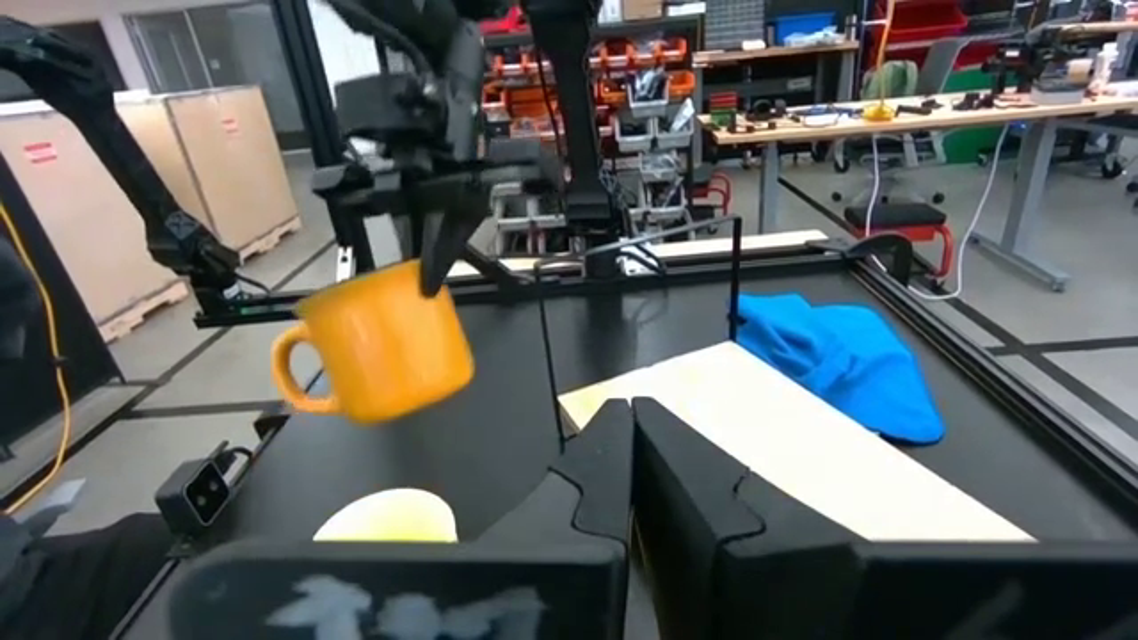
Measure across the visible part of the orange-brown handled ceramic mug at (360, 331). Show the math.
Real size ≈ 9.5 cm
Opposite edges: (343, 282), (392, 419)
Size in the image = sqrt((392 - 343)^2 + (419 - 282)^2) = 145 px
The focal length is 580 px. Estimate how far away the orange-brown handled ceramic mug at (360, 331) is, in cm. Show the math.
Distance from the camera = focal length * real size / size in the image = 580 * 9.5 / 145 = 38.0 cm
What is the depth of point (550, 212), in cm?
216.7
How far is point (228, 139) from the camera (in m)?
3.360
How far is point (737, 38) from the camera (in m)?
3.418
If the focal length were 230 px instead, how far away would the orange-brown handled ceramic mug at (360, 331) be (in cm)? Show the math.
Distance from the camera = focal length * real size / size in the image = 230 * 9.5 / 145 = 15.1 cm
